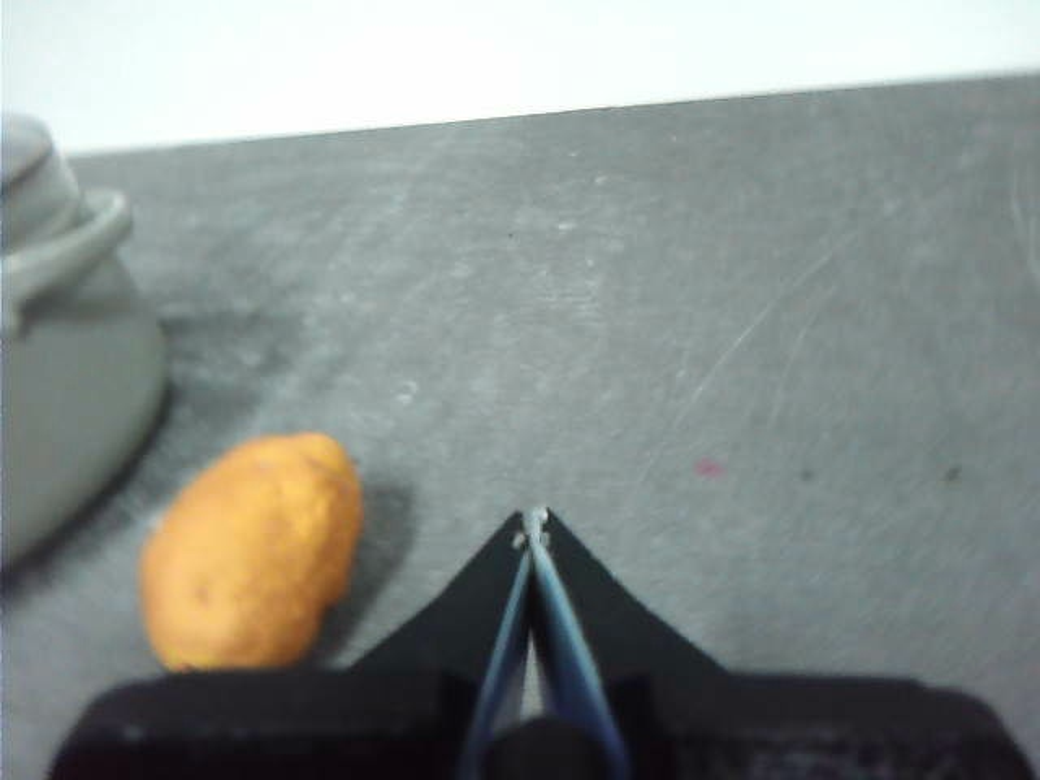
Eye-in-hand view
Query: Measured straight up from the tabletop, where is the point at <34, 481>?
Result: 4.4 centimetres
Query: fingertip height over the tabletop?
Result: 11.4 centimetres
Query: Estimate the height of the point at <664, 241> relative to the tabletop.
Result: 0.0 centimetres
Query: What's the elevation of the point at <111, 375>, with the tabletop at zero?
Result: 5.7 centimetres
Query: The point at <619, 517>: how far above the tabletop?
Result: 0.0 centimetres
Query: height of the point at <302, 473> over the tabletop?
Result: 5.1 centimetres
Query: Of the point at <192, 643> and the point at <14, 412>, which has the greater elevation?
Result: the point at <14, 412>
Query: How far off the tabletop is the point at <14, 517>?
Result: 3.6 centimetres
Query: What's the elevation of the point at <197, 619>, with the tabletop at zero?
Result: 4.1 centimetres
